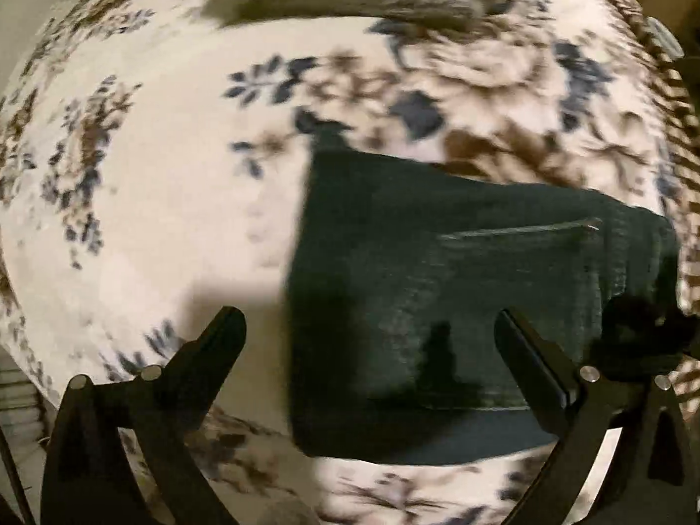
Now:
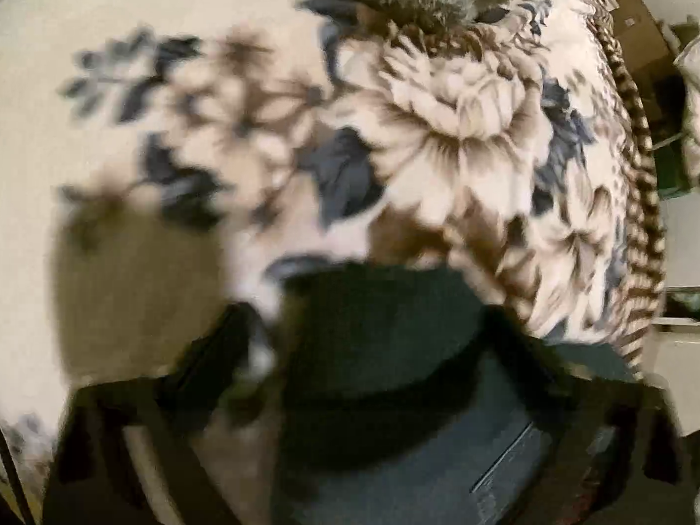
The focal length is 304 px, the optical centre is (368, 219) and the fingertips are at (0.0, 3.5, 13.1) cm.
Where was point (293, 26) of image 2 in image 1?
[370, 42]
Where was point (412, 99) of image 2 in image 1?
[455, 70]
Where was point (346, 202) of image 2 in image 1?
[424, 130]
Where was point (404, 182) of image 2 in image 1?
[459, 115]
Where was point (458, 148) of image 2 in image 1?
[492, 93]
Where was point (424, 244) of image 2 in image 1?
[480, 150]
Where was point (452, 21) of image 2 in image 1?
[469, 17]
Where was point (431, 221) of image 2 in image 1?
[482, 135]
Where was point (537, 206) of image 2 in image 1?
[567, 126]
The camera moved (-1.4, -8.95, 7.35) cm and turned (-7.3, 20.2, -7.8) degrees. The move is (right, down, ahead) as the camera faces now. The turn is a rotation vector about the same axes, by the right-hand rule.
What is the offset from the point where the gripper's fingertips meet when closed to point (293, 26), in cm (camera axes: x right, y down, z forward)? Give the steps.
Match in image 1: (370, 42)
Lens distortion: too large to triangulate
Depth ~ 14.4 cm
Right of the camera ~ -4.3 cm
Down from the camera ~ -11.0 cm
From the fingertips = (right, down, depth) - fingertips = (-4.3, -11.0, 14.4) - (0.0, 3.5, 13.1) = (-4.3, -14.5, 1.3) cm
Is that point where the fingertips would close? no
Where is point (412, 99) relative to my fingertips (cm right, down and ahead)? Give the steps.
Match in image 1: (455, 70)
Lens distortion: too large to triangulate
Depth ~ 16.7 cm
Right of the camera ~ 2.6 cm
Down from the camera ~ -7.1 cm
From the fingertips = (right, down, depth) - fingertips = (2.6, -7.1, 16.7) - (0.0, 3.5, 13.1) = (2.6, -10.6, 3.6) cm
Is that point where the fingertips would close? no
